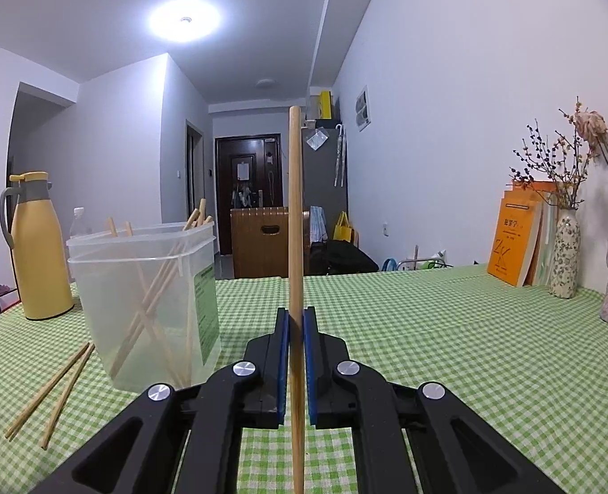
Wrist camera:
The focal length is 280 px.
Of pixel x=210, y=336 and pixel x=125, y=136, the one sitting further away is pixel x=125, y=136.
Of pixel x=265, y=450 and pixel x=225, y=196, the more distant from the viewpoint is pixel x=225, y=196.
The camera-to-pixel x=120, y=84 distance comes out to two hundred twenty-one centimetres.
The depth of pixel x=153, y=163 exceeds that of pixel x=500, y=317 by two hundred three centimetres.
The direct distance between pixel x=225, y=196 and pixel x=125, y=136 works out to two hundred forty-three centimetres.
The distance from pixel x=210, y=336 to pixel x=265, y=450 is fifteen centimetres.
